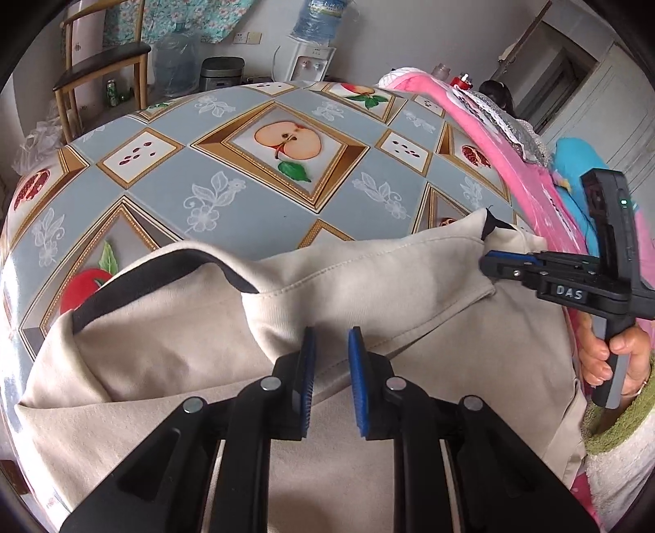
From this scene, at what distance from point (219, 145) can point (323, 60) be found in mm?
1520

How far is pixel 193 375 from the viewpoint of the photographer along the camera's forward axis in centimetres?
9.9

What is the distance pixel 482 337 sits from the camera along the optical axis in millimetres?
156

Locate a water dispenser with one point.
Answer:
(310,61)

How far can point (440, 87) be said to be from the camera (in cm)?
43.8

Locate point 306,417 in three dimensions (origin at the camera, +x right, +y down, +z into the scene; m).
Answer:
(-0.007, 0.044, 0.070)

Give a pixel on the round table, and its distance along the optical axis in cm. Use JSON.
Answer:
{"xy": [245, 197], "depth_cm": 16.9}

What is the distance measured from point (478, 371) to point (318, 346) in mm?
119

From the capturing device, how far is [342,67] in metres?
1.36

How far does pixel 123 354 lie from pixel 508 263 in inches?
10.62

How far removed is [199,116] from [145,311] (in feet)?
0.69

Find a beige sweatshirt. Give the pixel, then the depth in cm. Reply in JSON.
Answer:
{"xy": [368, 279], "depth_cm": 13.0}

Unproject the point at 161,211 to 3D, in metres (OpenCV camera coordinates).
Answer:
(-0.114, -0.044, 0.142)

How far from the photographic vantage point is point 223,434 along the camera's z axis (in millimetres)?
62

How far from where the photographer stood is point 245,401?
0.221ft

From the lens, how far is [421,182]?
0.25 metres

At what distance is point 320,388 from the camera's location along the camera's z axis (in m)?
0.11

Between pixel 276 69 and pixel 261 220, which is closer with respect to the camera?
pixel 261 220

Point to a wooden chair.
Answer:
[102, 61]

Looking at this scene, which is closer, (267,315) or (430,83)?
(267,315)
